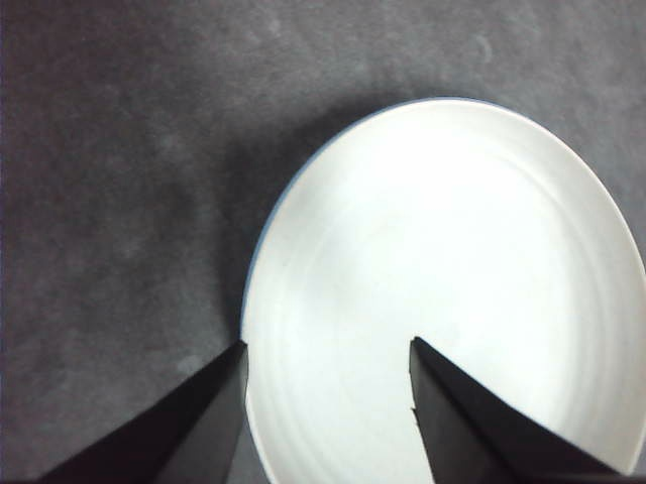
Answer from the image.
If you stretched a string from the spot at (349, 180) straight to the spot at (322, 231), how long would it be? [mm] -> It comes to 27 millimetres.
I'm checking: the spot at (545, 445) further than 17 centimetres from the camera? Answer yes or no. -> no
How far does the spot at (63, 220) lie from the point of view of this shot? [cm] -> It's about 17.5 centimetres away.
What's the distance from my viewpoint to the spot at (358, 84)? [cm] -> Roughly 21.7 centimetres from the viewpoint.
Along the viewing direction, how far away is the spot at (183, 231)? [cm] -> 18.8 centimetres from the camera.
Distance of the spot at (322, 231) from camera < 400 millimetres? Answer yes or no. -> yes
